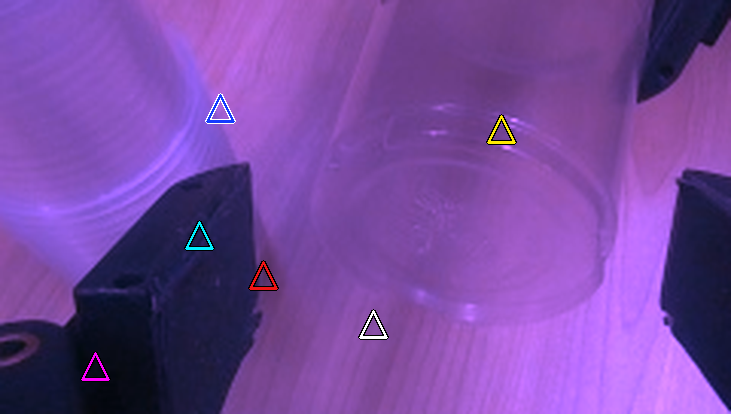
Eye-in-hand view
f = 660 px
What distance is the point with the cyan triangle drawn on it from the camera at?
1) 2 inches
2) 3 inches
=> 2
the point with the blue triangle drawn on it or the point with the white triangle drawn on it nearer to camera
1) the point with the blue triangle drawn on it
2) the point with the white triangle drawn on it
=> 2
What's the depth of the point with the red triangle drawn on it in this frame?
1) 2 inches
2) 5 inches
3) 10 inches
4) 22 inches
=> 3
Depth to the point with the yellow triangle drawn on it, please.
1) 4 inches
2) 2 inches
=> 1
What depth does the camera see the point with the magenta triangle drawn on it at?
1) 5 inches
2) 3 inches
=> 2
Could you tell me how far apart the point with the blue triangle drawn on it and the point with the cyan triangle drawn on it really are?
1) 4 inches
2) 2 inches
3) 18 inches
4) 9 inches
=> 4
